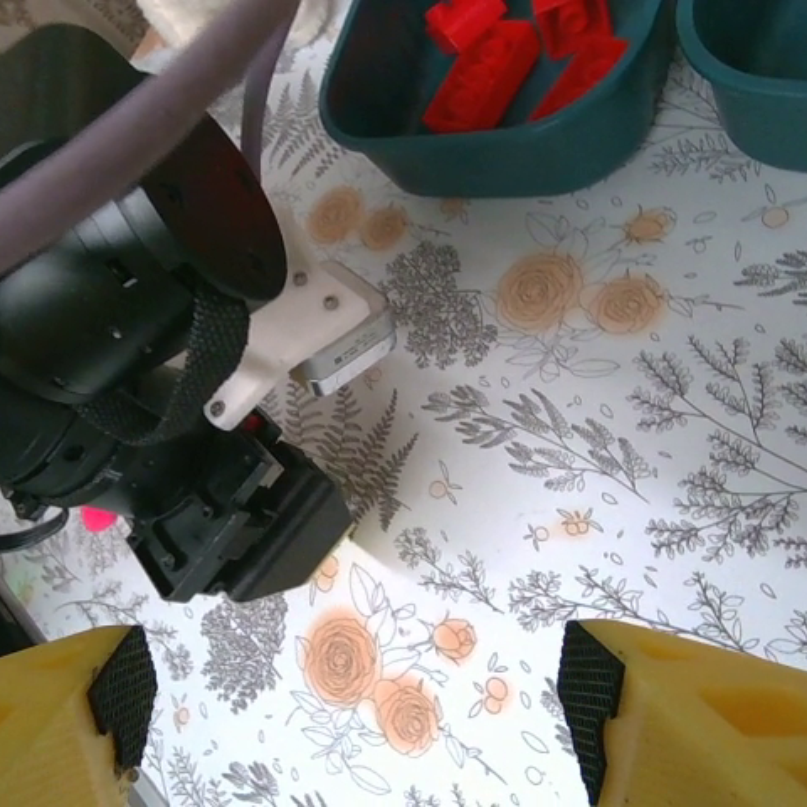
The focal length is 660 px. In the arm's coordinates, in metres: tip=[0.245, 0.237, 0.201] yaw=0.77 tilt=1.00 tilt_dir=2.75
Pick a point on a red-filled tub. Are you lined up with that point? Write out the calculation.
Red-filled tub: pixel (513, 160)
Spot straight below the gripper: (629, 683)
Error right in the image ≈ 0.005 m (measured parallel to the ground, though from here the point appears left of the landing spot)
Error up in the image ≈ 0.202 m
Image right, in the arm's axes = (cos(yaw), sin(yaw)) = (cos(0.77), sin(0.77)) = (0.718, 0.696)
Image up, in the arm's axes = (-sin(yaw), cos(yaw)) = (-0.696, 0.718)
Move = error right · image right + error up · image up = 0.005 · (0.718, 0.696) + 0.202 · (-0.696, 0.718) = (-0.137, 0.149) m
Goal = tip + move = (0.245, 0.237) + (-0.137, 0.149) = (0.108, 0.386) m
Length of the move = √((-0.137)² + 0.149²) = 0.202 m
Lined up (within 0.02 m)? 0.202 ≥ 0.02, so no
